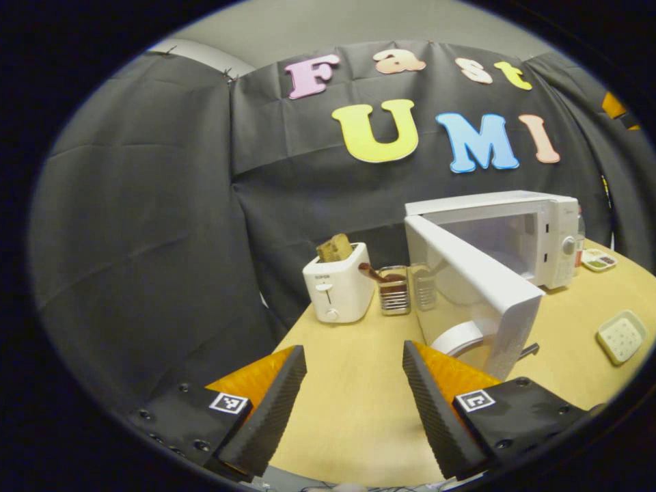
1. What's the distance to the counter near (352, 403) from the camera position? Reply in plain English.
The counter near (352, 403) lies at roughly 10.8 inches from the camera.
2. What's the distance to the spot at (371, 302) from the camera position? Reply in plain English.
The spot at (371, 302) lies at roughly 24.5 inches from the camera.
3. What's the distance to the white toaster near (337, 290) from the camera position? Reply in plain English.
The white toaster near (337, 290) lies at roughly 20.2 inches from the camera.
